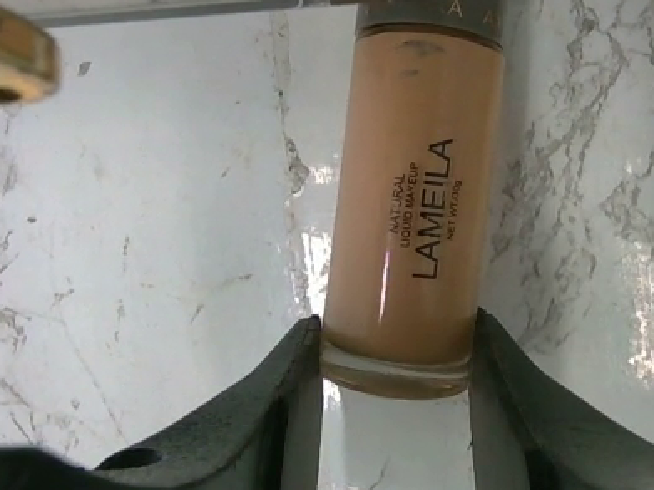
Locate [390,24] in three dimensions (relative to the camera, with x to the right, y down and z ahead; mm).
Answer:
(13, -43, 128)

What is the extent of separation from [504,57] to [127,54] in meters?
0.095

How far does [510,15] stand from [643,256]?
2.44 inches

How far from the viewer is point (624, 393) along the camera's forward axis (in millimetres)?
140

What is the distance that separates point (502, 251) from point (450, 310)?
2.7 cm

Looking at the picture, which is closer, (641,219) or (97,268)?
(641,219)

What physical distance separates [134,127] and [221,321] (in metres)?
0.054

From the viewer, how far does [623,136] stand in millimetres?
139

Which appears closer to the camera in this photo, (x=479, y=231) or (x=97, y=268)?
(x=479, y=231)

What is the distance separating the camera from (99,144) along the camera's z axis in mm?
176

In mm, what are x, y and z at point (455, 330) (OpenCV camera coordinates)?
(26, 17, 130)

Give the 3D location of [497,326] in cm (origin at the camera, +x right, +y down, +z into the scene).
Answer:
(3.5, 1.7, 13.1)

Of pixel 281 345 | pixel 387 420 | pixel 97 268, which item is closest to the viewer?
pixel 281 345

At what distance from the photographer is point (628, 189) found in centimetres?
13.9

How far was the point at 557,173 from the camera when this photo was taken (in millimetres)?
143

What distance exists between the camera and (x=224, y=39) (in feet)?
0.542

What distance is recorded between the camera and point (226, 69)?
165 millimetres

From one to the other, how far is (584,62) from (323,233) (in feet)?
0.235

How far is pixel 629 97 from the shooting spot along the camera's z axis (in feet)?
0.454

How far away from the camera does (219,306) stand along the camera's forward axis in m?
0.168

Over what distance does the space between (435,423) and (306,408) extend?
0.052m

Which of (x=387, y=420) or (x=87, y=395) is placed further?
(x=87, y=395)

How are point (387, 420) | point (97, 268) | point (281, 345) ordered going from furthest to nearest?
1. point (97, 268)
2. point (387, 420)
3. point (281, 345)
